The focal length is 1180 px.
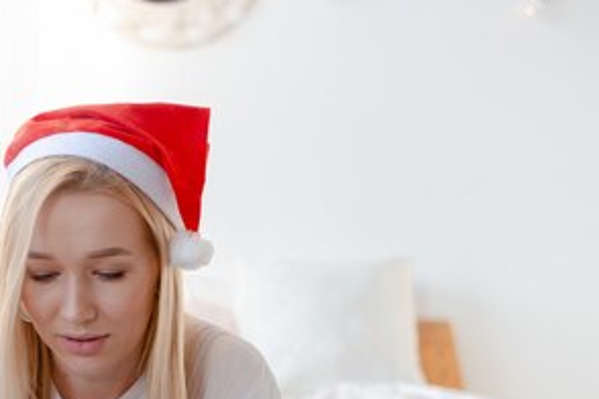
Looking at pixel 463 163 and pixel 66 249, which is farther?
pixel 463 163

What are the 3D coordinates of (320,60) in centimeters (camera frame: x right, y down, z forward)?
(6, -42, 358)

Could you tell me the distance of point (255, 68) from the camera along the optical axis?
3.55 meters

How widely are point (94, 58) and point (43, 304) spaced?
230 cm

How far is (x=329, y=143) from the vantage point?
3.58 metres

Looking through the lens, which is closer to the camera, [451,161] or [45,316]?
[45,316]

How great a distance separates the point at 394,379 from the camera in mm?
3057

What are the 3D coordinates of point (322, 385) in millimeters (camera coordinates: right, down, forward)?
(59, 471, 2947)

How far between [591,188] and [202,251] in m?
2.63

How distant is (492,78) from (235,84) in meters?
0.80

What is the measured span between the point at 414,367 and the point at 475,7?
1.19 metres

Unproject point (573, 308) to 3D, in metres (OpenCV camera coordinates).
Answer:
(0.86, 0.34, 3.70)

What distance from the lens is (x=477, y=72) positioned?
144 inches

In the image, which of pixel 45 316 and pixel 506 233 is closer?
pixel 45 316

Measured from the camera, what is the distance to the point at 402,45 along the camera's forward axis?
3627 mm

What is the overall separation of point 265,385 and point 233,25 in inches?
91.3

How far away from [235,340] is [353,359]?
5.40 ft

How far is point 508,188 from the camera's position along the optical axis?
367 centimetres

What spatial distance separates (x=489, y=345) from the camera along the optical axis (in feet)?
12.0

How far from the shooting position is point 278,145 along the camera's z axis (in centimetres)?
354

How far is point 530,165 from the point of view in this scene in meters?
3.68
